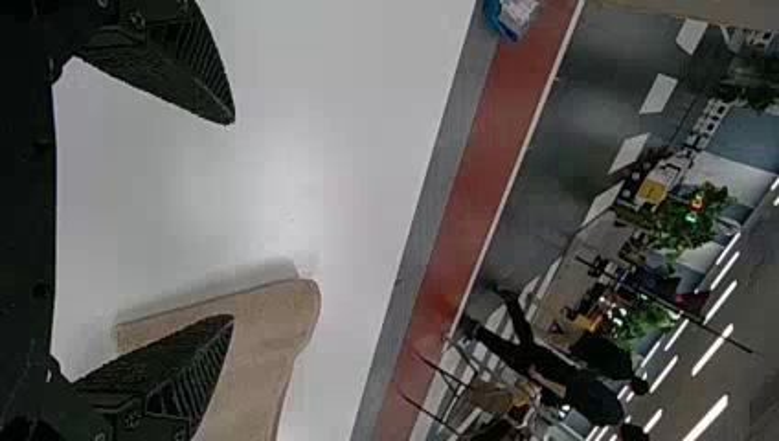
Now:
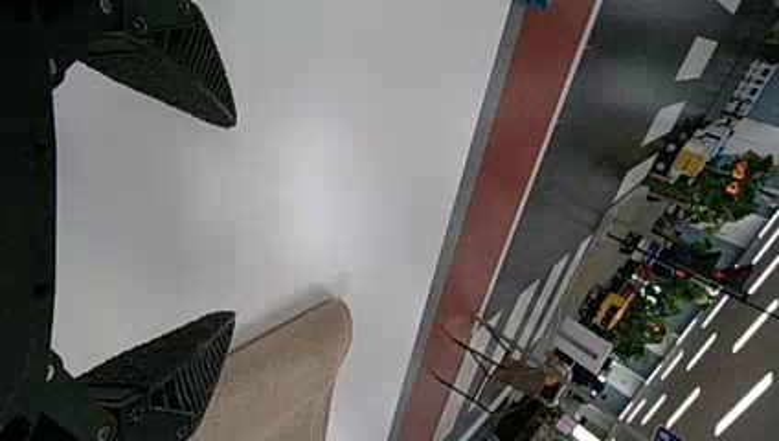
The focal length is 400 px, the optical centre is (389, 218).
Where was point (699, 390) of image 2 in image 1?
[661, 412]
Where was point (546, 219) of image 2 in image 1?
[517, 242]
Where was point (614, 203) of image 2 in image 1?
[583, 227]
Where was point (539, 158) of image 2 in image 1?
[510, 183]
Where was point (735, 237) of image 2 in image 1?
[695, 264]
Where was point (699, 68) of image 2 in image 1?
[661, 103]
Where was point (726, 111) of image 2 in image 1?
[687, 143]
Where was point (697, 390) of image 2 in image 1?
[659, 412]
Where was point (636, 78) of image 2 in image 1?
[603, 109]
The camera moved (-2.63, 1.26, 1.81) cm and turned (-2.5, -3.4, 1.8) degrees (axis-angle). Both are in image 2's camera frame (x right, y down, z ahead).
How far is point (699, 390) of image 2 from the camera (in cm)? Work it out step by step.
Match in image 1: (661, 412)
Lens distortion: small
Corrected for the turn = (661, 412) rotated by (2.5, 3.4, -1.8) degrees = (697, 390)
Shift in x = 697 − 699 = -2 px, too small to triangulate
Depth by eye ≈ 694.9 cm
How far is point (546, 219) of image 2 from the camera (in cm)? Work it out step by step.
Match in image 1: (517, 242)
Lens distortion: small
Corrected for the turn = (517, 242) rotated by (2.5, 3.4, -1.8) degrees = (544, 220)
Shift in x = 544 − 546 = -2 px, too small to triangulate
Depth by eye ≈ 393.2 cm
